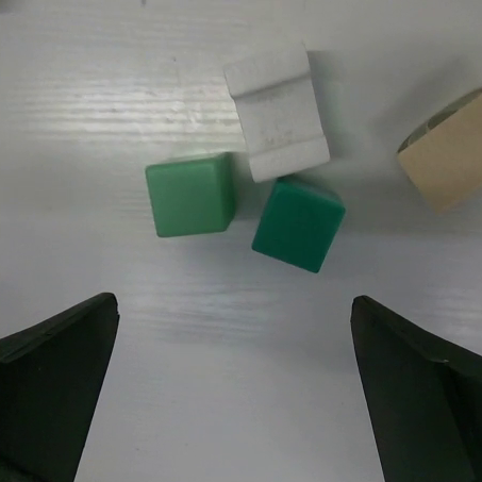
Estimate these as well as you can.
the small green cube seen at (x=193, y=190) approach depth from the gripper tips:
4.2 centimeters
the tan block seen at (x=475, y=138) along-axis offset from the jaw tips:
5.1 centimeters
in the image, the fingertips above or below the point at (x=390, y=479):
above
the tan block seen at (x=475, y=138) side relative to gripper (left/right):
right
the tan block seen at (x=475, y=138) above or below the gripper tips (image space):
above
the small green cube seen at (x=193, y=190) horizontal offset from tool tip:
left: 1.6 centimeters
